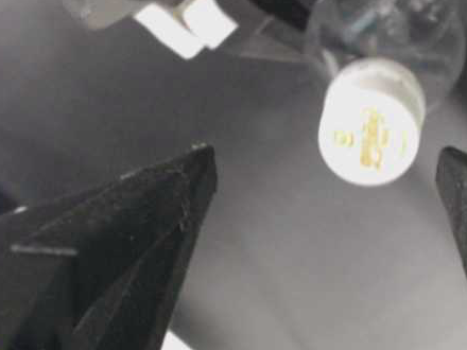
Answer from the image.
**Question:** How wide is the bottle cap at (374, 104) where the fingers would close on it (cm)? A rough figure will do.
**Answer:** 3 cm

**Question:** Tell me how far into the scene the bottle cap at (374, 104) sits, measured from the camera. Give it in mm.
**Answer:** 204 mm

